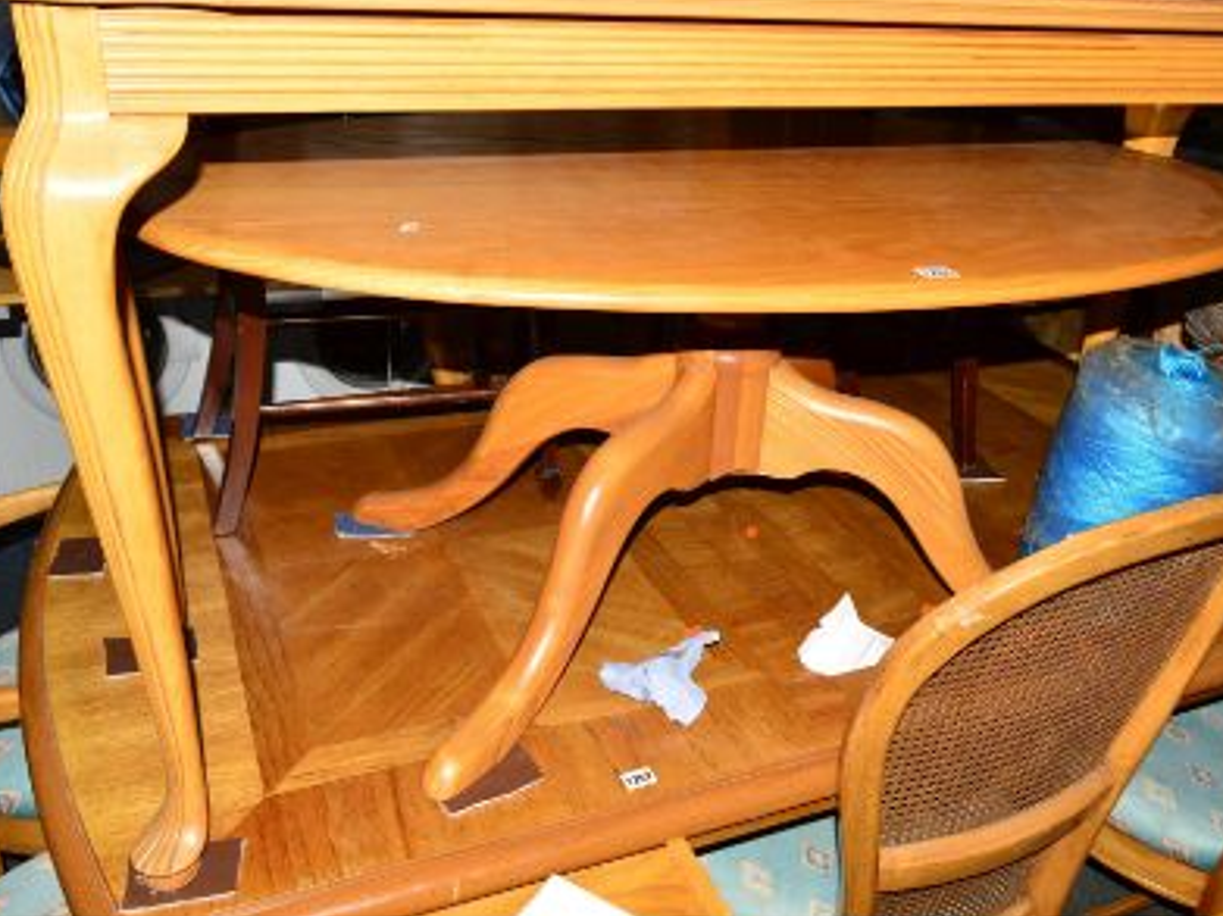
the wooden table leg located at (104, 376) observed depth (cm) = 103.4
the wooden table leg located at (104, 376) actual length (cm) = 63.0
